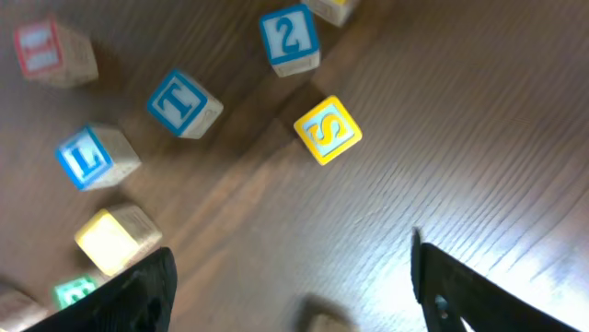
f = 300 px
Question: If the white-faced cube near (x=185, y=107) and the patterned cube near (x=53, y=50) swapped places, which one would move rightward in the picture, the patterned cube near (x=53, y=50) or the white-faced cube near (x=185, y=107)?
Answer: the patterned cube

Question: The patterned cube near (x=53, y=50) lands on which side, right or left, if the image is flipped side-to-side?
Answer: right

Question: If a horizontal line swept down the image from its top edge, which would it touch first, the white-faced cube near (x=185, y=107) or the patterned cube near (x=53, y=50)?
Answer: the patterned cube

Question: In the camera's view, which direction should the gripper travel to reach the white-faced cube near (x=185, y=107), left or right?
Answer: left

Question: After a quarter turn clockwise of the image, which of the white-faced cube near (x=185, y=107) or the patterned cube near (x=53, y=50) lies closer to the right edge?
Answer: the patterned cube

